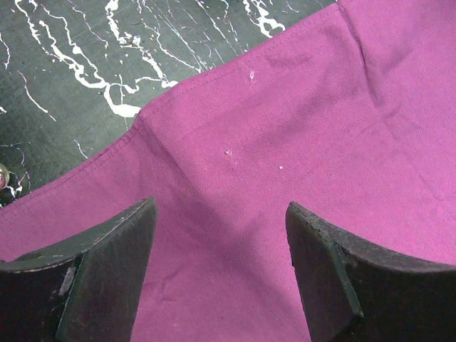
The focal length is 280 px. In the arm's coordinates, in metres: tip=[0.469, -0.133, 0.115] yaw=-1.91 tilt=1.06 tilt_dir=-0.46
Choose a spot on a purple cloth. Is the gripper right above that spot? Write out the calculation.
Purple cloth: at (330, 119)
Spot straight below the gripper: (198, 213)
Error right in the image ~ 0.115 m
Error up in the image ~ 0.085 m
Image right, in the arm's axes = (cos(yaw), sin(yaw)) = (cos(-1.91), sin(-1.91)) = (-0.333, -0.943)
Image up, in the arm's axes = (-sin(yaw), cos(yaw)) = (0.943, -0.333)
Move = error right * image right + error up * image up = 0.115 * (-0.333, -0.943) + 0.085 * (0.943, -0.333) = (0.042, -0.137) m
New position = tip + move = (0.469, -0.133) + (0.042, -0.137) = (0.511, -0.270) m
Distance to move = sqrt(0.042**2 + (-0.137)**2) = 0.143 m
Lined up (within 0.02 m)? 0.143 >= 0.02, so no
